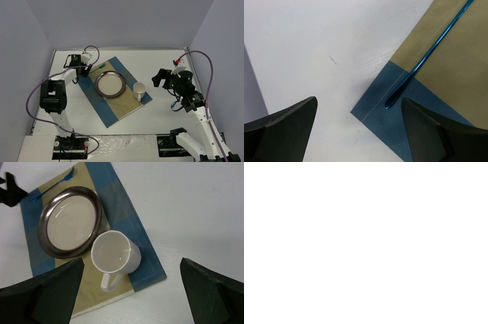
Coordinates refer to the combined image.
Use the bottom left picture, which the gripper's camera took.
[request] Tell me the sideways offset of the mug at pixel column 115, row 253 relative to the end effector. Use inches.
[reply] 1.4 in to the left.
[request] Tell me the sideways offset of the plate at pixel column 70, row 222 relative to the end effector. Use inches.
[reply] 7.2 in to the left.
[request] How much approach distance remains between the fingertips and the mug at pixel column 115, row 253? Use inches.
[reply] It's 5.6 in.
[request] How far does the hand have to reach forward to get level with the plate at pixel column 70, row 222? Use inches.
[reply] 10.7 in along the approach axis.
